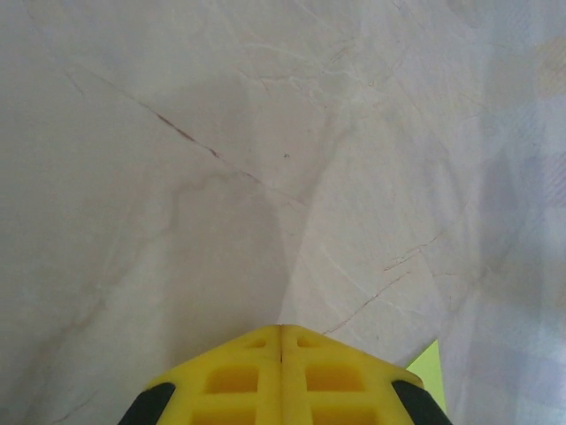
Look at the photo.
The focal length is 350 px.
the spot at column 85, row 207 depth (from camera) (millimeters) ... 69
the spot at column 262, row 258 z-depth (millimeters) ... 97
the spot at column 493, row 320 camera distance (millimeters) ... 206
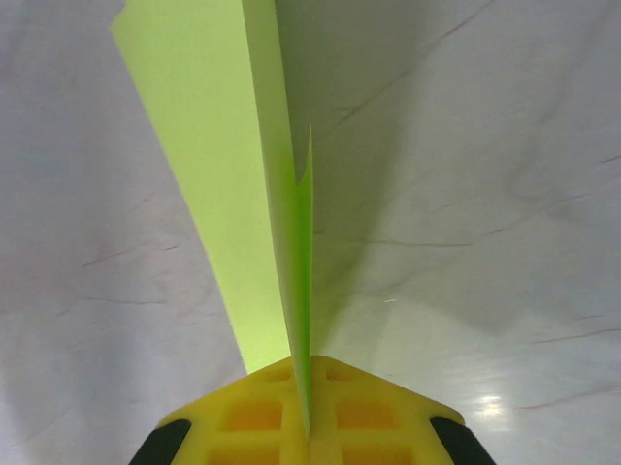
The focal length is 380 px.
the spot at column 249, row 88 depth (from camera) (millimeters) ... 128
the spot at column 46, row 102 z-depth (millimeters) ... 180
the spot at column 498, row 108 camera distance (millimeters) ... 98
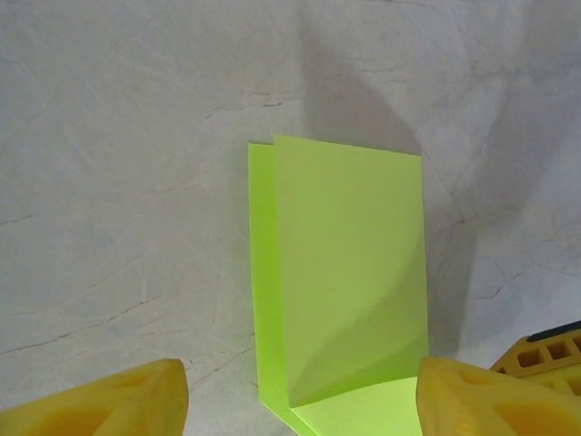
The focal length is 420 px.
the spot at column 404, row 178 depth (from camera) (millimeters) ... 192
the spot at column 516, row 235 z-depth (millimeters) ... 253
the spot at column 392, row 126 camera distance (millimeters) ... 193
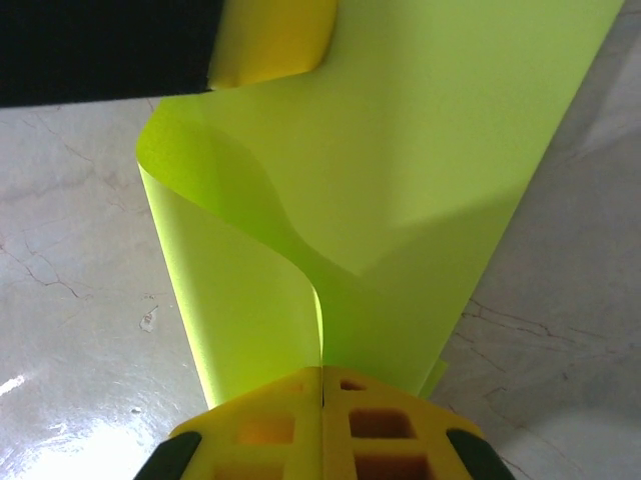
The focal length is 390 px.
the spot at column 447, row 350 depth (from camera) (millimeters) ... 87
the spot at column 123, row 320 z-depth (millimeters) ... 135
the spot at column 489, row 258 camera distance (millimeters) ... 80
